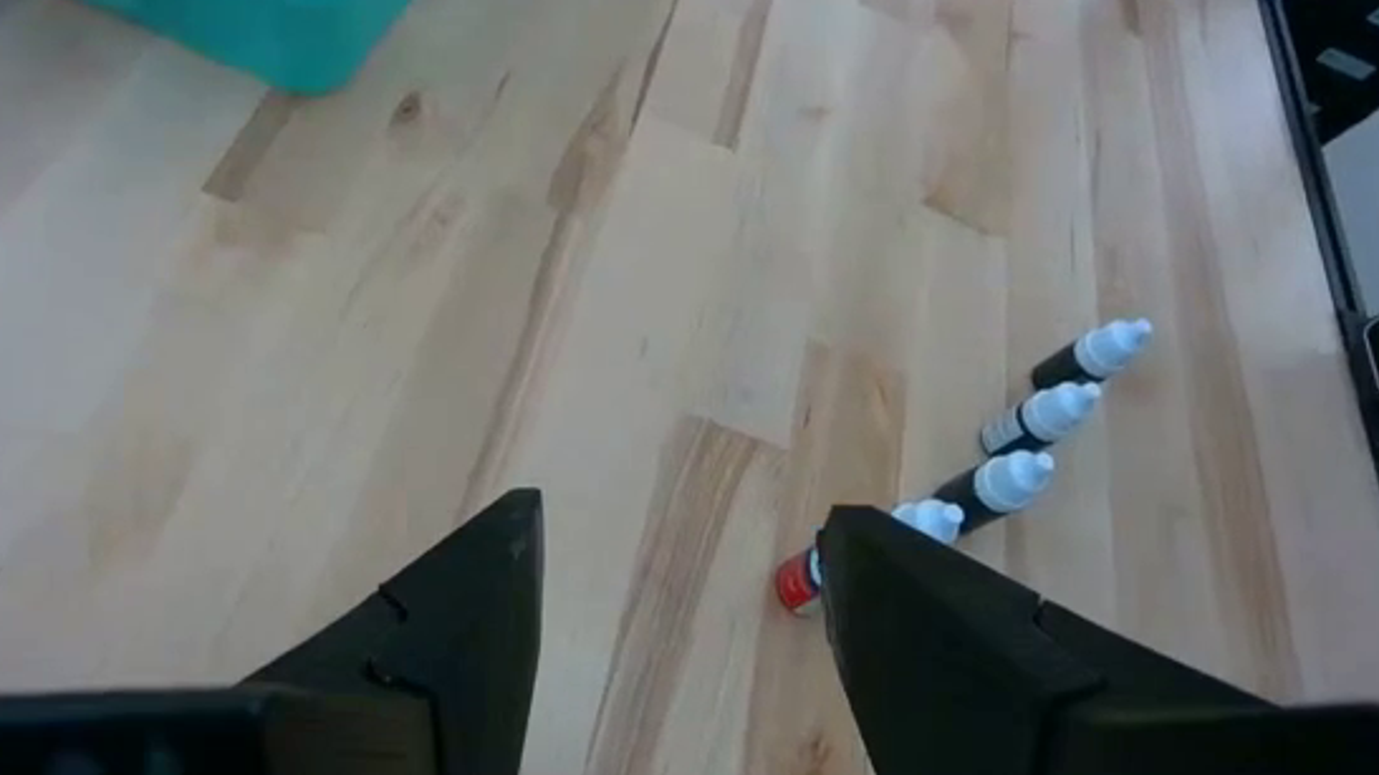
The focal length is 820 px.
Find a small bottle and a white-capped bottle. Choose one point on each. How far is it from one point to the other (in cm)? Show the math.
Small bottle: pixel (1054, 407), depth ≈ 28.0 cm
White-capped bottle: pixel (993, 491), depth ≈ 26.3 cm
Offset in the image plane ≈ 3.9 cm
Depth offset = 28.0 − 26.3 = 1.7 cm
Straight-line distance = √(offset in the image plane² + depth offset²) = √(3.9² + 1.7²) = 4.3 cm
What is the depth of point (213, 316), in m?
0.253
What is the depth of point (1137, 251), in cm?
38.6
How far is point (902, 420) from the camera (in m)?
0.306
